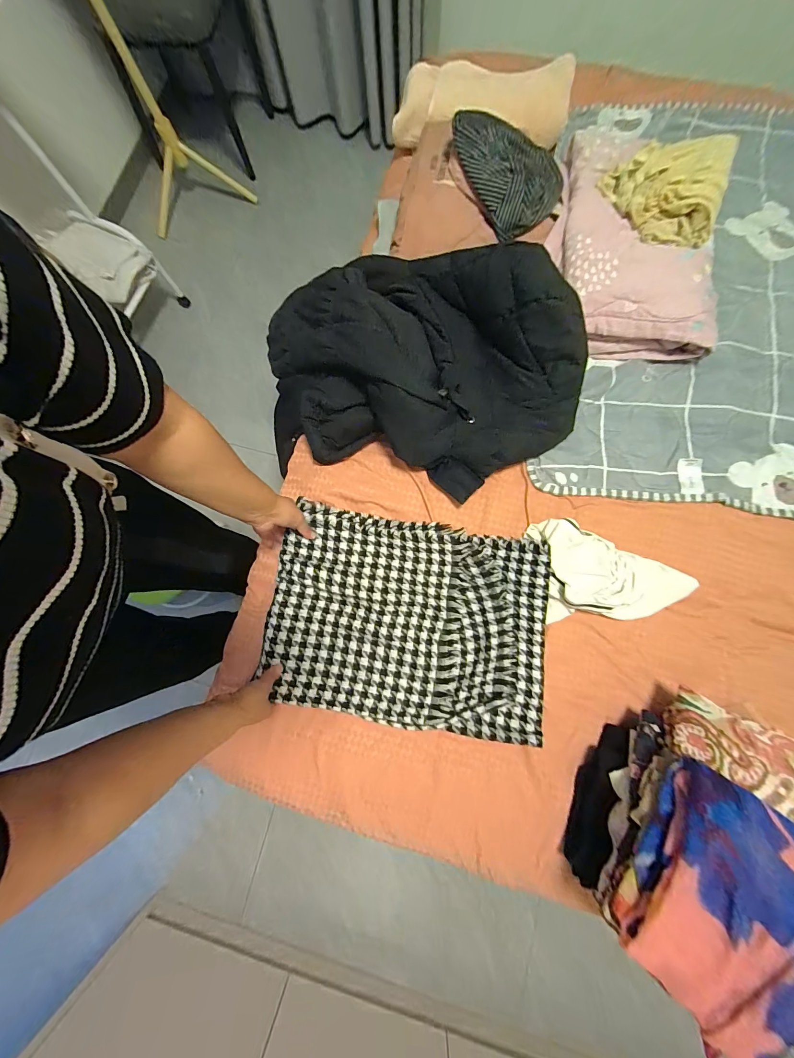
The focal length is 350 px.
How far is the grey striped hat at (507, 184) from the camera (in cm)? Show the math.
Endpoints: (461, 110), (524, 234)
True size ≈ 25.4 cm
Size in the image = sqrt((524 - 461)^2 + (234 - 110)^2) = 139 px
Depth = focal length * true size / size in the image = 350 * 25.4 / 139 = 64.0 cm
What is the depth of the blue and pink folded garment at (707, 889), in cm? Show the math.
Endpoints: (707, 767), (707, 1041)
True size ≈ 30.9 cm
Size in the image = 1041 - 767 = 274 px
Depth = focal length * true size / size in the image = 350 * 30.9 / 274 = 39.5 cm
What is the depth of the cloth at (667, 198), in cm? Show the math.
Endpoints: (597, 186), (727, 186)
True size ≈ 24.2 cm
Size in the image = 727 - 597 = 130 px
Depth = focal length * true size / size in the image = 350 * 24.2 / 130 = 65.2 cm
